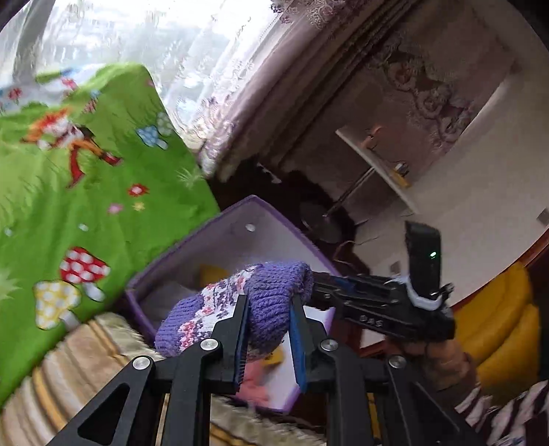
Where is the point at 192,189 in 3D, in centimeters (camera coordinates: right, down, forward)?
(-13.3, -5.6, 35.0)

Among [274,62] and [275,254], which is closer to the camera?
[275,254]

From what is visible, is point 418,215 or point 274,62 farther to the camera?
point 418,215

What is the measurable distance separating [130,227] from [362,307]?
285 mm

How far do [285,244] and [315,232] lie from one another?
121.0 cm

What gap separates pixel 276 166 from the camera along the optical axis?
1861 mm

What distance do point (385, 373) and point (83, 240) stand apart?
30.6 cm

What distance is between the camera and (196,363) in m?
0.06

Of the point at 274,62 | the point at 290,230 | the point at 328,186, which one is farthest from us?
the point at 328,186

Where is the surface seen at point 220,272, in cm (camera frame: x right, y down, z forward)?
(-9.4, 8.4, 37.8)

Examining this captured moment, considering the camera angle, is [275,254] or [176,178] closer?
[176,178]

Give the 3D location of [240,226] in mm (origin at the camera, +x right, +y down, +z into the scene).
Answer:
(-72, 7, 487)

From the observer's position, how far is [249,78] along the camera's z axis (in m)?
0.96

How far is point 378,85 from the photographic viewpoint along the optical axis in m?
1.31

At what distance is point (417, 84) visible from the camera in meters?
1.21

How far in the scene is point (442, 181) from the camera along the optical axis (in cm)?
127.8

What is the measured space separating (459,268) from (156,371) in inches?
52.59

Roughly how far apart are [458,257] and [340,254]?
34.85 inches

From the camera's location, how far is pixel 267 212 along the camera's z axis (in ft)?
1.48

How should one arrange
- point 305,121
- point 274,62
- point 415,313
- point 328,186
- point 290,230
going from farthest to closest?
point 328,186, point 305,121, point 274,62, point 290,230, point 415,313

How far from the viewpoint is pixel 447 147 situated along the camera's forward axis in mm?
1310

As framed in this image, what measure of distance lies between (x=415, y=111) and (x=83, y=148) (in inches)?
74.12

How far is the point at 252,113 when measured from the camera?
1007 mm
